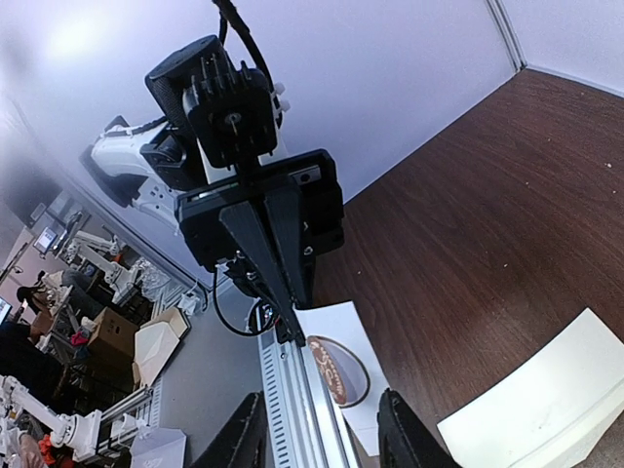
1. In camera depth, does carrying the narrow whiter strip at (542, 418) to the round brown seal sticker take it farther from the lens or closer to the lens?
closer
2. which direction does the narrow whiter strip need to go to line up with the gripper, right or left as seen in the picture?
left
3. Toward which side of the frame must the narrow whiter strip be moved to get to the round brown seal sticker? Say left or right.
left
